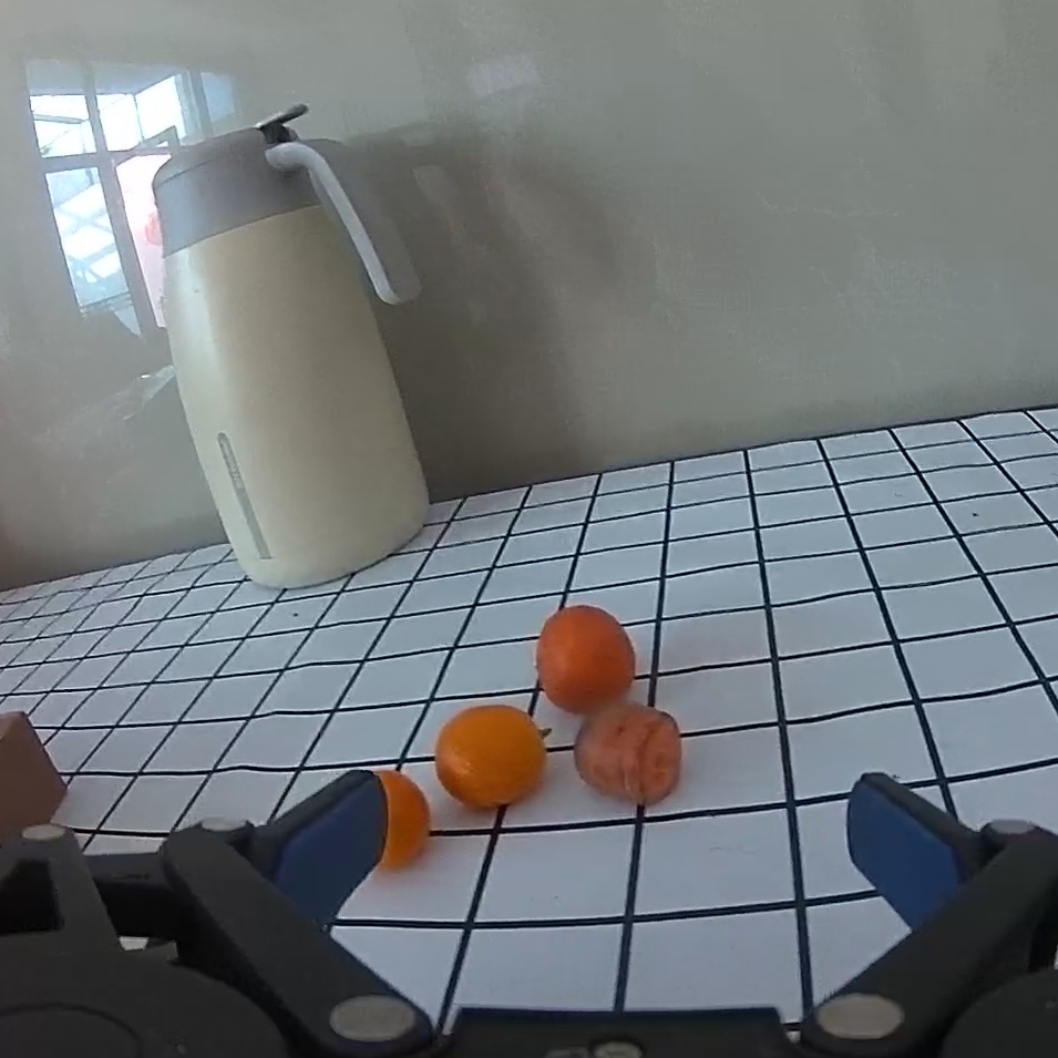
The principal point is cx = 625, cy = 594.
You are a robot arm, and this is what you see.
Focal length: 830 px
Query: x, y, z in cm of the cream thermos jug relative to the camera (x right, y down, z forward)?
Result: (-18.9, -12.8, 42.0)
